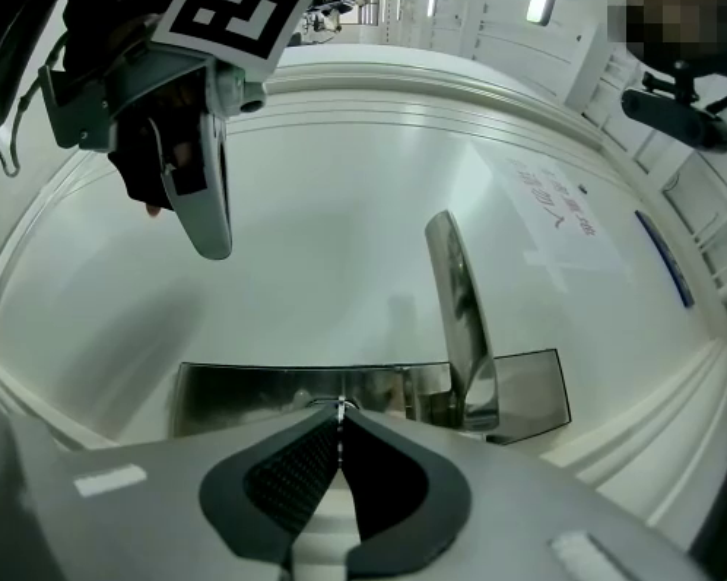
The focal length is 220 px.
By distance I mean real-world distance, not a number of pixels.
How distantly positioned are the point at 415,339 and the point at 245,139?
1.465 ft

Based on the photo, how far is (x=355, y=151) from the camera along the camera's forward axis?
0.313m

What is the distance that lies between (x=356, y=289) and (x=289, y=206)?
0.446 feet

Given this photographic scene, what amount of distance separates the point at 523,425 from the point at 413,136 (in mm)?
445

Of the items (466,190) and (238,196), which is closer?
(238,196)

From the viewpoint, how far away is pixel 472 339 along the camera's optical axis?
0.341 ft

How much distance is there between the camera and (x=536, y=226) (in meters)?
0.258

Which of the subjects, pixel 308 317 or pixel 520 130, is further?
pixel 520 130

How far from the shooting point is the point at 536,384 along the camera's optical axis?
0.154 meters

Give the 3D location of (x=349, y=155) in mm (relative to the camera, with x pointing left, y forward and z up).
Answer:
(19, 305, 204)

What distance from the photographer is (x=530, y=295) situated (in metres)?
0.202

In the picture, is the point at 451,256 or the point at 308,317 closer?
the point at 451,256

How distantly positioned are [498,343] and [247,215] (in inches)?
11.53

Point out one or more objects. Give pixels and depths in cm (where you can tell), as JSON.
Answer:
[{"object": "thin metal key", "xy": [342, 408]}, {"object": "handle", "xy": [457, 313], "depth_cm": 11.5}, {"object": "lock plate", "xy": [251, 391], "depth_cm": 13.9}, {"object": "paper notice", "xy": [558, 209]}]

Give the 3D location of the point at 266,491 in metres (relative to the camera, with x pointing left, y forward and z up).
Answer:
(0.032, 0.053, -0.067)

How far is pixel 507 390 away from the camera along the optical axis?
151 millimetres

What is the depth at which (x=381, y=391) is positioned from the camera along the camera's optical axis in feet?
0.475

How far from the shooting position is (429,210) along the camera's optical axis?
9.86 inches
